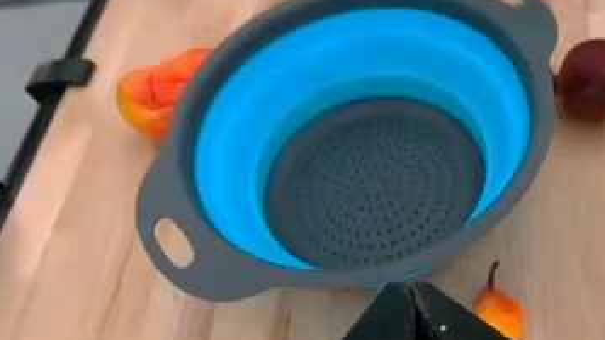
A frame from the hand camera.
Q: how far away is the surface at (90, 298) from the camera in this shot
A: about 36.4 cm
Q: What's the camera's distance to the surface at (483, 194)?
A: about 28.8 cm
Q: Give me the range from the camera to the surface at (289, 306).
A: about 32.2 cm
Q: is the surface at (503, 291) nearer to camera compared to the surface at (24, 274)
A: yep
